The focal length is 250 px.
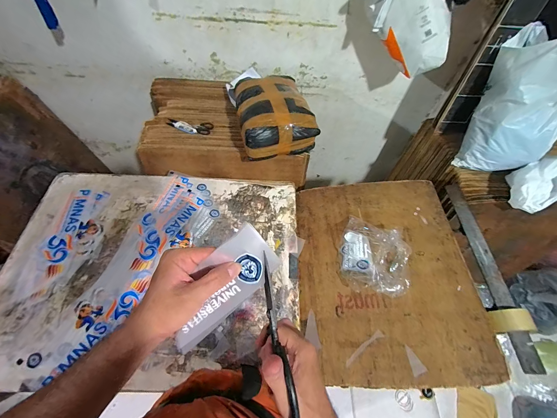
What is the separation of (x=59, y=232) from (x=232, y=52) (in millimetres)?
893

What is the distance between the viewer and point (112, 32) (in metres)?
0.974

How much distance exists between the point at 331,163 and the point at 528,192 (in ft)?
3.091

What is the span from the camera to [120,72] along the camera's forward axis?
1.116m

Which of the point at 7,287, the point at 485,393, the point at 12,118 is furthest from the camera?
the point at 485,393

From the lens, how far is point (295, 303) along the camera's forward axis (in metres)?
0.671

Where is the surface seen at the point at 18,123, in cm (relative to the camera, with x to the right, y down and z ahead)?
(-108.9, -35.8, 105.1)

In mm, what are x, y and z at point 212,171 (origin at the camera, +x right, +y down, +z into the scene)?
(-254, -143, 960)

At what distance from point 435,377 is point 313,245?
416 mm

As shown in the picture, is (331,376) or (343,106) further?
(343,106)

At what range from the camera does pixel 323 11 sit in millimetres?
893

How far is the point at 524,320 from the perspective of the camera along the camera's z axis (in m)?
0.571

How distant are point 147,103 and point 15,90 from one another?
52.2 centimetres

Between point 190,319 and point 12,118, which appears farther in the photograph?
point 12,118

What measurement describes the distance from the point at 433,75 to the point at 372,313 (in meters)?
1.045

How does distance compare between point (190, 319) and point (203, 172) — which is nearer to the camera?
point (190, 319)

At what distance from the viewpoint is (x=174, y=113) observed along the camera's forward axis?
981 millimetres

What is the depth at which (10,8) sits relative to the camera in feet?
3.007

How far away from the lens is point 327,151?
4.812 ft

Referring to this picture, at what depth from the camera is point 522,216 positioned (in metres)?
0.899

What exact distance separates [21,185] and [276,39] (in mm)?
1246

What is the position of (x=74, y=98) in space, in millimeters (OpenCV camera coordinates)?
(-965, -523, 1188)

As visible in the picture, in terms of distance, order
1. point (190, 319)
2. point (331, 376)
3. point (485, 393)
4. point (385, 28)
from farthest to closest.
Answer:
point (485, 393), point (385, 28), point (331, 376), point (190, 319)
